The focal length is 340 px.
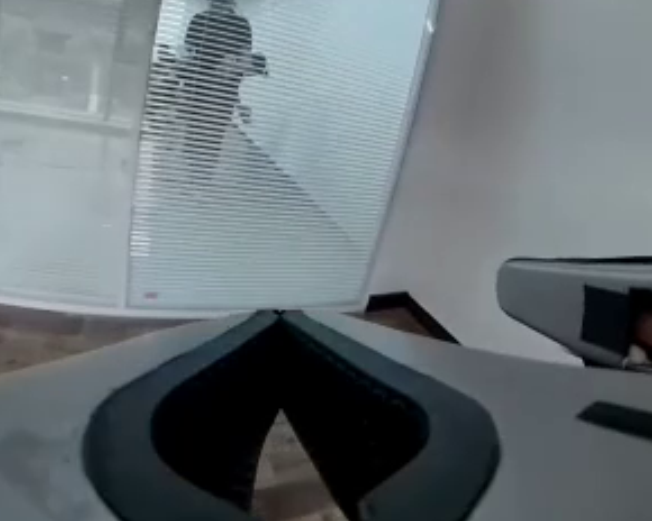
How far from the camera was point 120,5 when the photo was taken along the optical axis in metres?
0.693

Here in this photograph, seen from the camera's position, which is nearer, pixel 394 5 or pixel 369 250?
pixel 394 5

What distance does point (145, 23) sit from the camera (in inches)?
29.66

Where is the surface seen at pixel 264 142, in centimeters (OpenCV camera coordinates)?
(-21.5, -41.2, 113.7)

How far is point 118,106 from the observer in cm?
85.7

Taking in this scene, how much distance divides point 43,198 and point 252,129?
0.778 m

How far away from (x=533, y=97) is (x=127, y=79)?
1.507 m

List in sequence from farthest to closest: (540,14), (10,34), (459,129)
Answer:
(459,129) → (540,14) → (10,34)

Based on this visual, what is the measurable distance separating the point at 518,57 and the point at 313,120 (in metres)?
0.913

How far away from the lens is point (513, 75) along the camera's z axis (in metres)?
1.207

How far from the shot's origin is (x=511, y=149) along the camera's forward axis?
129.4 centimetres

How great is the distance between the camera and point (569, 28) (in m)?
0.965

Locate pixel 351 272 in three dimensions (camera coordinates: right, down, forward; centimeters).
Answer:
(12.0, 5.9, 164.1)

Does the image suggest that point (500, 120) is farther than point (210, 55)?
Yes

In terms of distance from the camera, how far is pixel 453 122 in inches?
57.29

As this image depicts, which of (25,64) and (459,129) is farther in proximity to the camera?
(459,129)

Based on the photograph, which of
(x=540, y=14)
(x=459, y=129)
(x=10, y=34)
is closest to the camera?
(x=10, y=34)

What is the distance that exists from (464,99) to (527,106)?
312 millimetres

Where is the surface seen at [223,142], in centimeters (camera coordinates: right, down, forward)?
(-34.8, -39.3, 107.4)

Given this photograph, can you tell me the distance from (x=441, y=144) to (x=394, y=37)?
21.73 inches

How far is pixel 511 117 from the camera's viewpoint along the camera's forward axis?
126.1 cm

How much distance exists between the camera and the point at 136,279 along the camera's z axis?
3.960ft

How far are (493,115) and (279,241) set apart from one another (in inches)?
41.66
